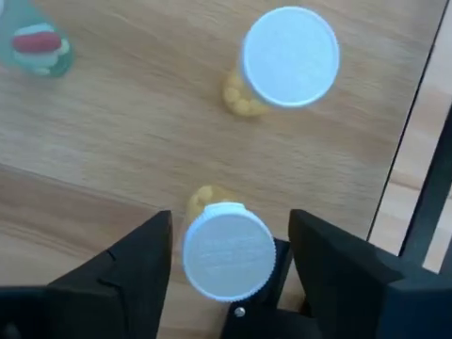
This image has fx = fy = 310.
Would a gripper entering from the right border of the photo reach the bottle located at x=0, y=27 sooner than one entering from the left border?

no

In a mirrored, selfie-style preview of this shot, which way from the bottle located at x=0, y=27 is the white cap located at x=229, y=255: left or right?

left

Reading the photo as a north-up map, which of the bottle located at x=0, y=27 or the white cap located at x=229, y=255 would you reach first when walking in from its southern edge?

the white cap

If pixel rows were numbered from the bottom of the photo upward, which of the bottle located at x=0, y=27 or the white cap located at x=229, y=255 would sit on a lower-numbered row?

the white cap

